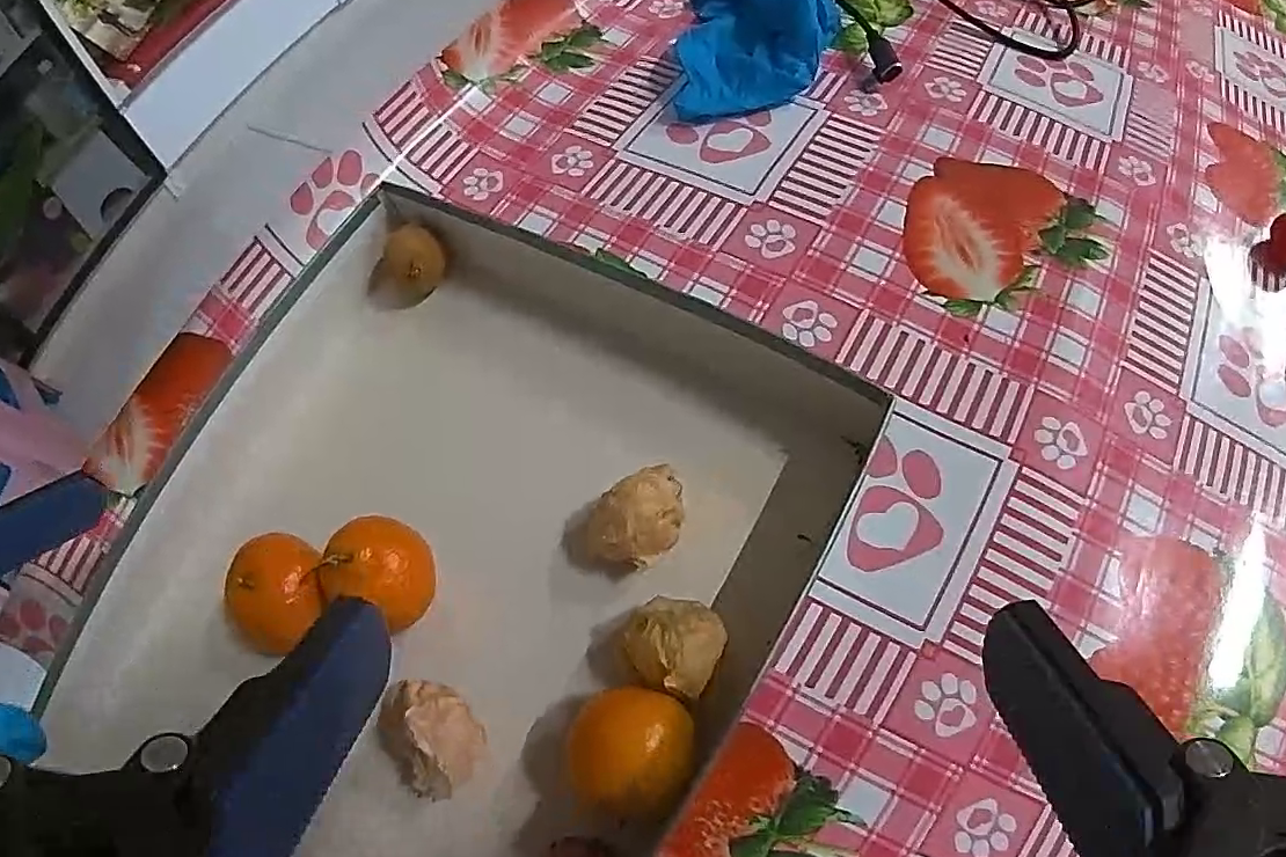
Would the wrinkled tan fruit at <414, 261> take up more of the picture if it were relocated to the orange at <631, 737>'s position? Answer in JSON.
=> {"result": "yes"}
Suppose the peeled fruit at <671, 637> is rotated so it points at the wrinkled tan fruit at <414, 261>. Does it then point left or right in the camera's view? Answer in JSON.
=> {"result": "left"}
If someone who confuses left with right were asked to point at the object on the left here, which would they point at, the wrinkled tan fruit at <414, 261> or the orange at <631, 737>? Answer in JSON.
=> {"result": "the orange"}
A horizontal line sweeps up the photo from the bottom edge. Which of the peeled fruit at <671, 637> or the wrinkled tan fruit at <414, 261> does it touch first? Answer in JSON.
=> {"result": "the peeled fruit"}
